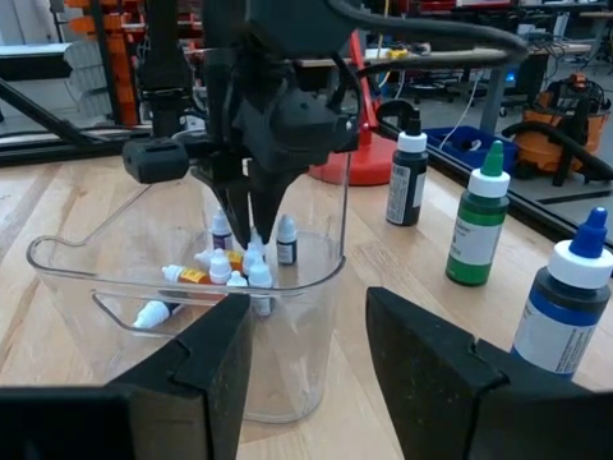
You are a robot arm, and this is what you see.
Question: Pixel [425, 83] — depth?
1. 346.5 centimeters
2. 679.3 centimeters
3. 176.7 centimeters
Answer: 1

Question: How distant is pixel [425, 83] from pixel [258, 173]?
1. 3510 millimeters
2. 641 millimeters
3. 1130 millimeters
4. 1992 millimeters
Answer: 1

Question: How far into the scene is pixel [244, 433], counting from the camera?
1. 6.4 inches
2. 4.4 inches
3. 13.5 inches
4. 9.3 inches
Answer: 4

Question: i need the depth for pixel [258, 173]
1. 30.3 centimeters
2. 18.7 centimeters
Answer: 1

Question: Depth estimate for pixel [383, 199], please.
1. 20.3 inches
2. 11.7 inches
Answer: 1

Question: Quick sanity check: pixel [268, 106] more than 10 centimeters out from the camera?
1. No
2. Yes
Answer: 2

